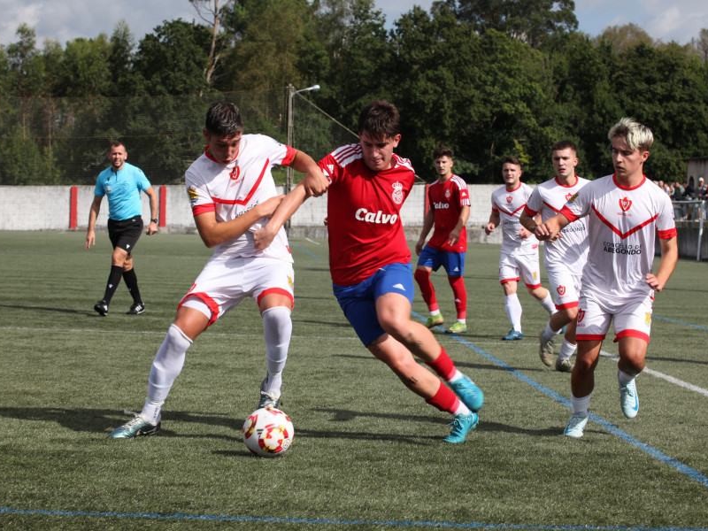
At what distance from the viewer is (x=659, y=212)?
16.8ft

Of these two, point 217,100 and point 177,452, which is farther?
point 217,100

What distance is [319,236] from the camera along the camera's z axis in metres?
40.8

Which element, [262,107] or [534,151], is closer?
[262,107]

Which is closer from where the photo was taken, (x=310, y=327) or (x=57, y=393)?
(x=57, y=393)

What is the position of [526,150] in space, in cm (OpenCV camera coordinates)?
(1260, -845, 6020)

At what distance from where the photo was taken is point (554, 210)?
25.4ft

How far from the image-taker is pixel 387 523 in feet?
11.5

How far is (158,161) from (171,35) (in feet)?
82.3

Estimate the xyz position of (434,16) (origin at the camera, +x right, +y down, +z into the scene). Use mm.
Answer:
(6131, -18870, 62226)

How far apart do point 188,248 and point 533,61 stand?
169 feet

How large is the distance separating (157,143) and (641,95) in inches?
1448

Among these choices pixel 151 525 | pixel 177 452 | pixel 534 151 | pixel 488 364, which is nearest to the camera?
pixel 151 525

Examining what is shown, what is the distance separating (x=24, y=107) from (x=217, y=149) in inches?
1653

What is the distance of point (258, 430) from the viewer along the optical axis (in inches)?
177

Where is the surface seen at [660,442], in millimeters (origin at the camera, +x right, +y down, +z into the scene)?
(1845, 1062, 4958)

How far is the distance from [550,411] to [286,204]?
2534 millimetres

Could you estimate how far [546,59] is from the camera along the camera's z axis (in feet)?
236

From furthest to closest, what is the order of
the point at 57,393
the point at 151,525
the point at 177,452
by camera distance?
the point at 57,393 → the point at 177,452 → the point at 151,525

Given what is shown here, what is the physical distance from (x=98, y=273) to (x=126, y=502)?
14.4m

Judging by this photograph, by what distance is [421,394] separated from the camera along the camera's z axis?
4.76 meters

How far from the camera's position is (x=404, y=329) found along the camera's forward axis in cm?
458

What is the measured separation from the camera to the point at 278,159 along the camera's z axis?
533cm
